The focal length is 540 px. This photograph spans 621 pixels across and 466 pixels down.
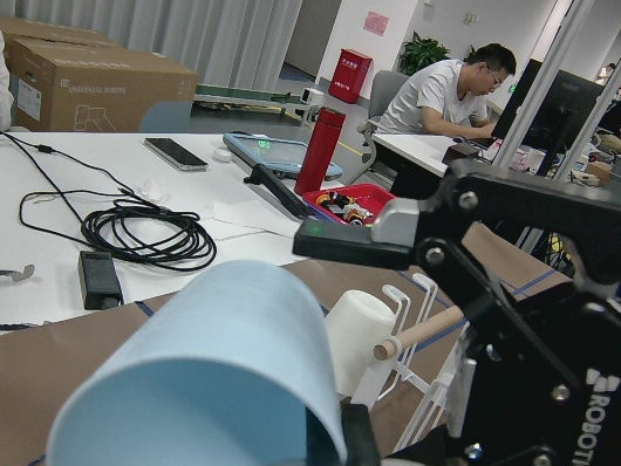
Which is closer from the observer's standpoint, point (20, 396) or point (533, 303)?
point (533, 303)

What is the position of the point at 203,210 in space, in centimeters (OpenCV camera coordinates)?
(-22.0, -4.7, 111.3)

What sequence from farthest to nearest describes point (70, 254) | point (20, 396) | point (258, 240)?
point (258, 240) → point (70, 254) → point (20, 396)

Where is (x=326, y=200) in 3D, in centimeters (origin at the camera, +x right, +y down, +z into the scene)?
(3.7, -7.6, 128.6)

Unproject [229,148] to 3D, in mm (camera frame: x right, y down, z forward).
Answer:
(-220, -229, 1466)

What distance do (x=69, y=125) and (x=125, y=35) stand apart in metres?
1.20

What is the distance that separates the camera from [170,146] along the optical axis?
1336 mm

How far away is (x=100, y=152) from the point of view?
3.937 feet

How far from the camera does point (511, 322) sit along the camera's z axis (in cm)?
16.4

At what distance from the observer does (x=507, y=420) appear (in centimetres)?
17.5

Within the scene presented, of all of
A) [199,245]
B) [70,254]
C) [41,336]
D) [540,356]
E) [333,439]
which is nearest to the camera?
[333,439]

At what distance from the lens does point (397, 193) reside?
89.72 inches

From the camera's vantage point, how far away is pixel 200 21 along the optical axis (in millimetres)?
3960

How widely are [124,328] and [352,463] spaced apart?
1.783 ft

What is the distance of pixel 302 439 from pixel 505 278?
101.7 centimetres

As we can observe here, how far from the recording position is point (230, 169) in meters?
1.36

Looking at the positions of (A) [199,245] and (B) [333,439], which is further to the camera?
(A) [199,245]

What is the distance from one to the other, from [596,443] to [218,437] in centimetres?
12.0

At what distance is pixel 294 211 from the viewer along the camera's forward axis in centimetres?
123.7

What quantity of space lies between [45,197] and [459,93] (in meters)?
2.32

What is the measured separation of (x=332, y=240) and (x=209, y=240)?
33.80 inches

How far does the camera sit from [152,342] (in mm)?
132

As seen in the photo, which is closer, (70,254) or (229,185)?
(70,254)
